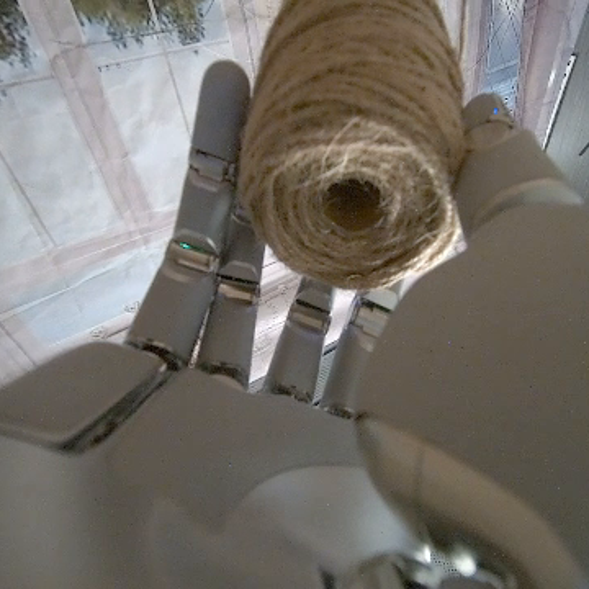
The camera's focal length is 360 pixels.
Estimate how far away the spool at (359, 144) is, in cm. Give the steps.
Physical size ≈ 5.5 cm
Edges: (242, 144), (463, 144)
Size in the image = 463 - 242 = 221 px
Depth = focal length · physical size / size in the image = 360 · 5.5 / 221 = 9.0 cm
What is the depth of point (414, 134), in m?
0.083
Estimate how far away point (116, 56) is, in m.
0.387
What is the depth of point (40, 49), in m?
0.356
